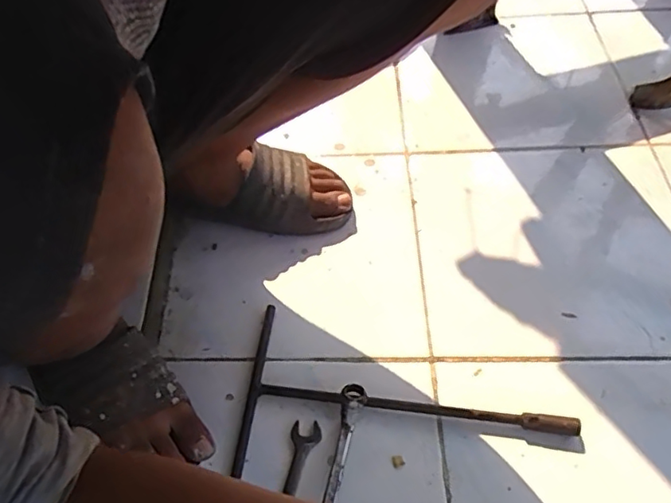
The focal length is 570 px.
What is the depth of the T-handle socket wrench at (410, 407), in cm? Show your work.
Edges: (254, 365), (580, 434)
Physical size across the line of sight ~ 31.4 cm
Size in pixels = sqrt((580 - 254)**2 + (434 - 365)**2) = 333 px
Depth = focal length * physical size / size in pixels = 570 * 31.4 / 333 = 53.7 cm
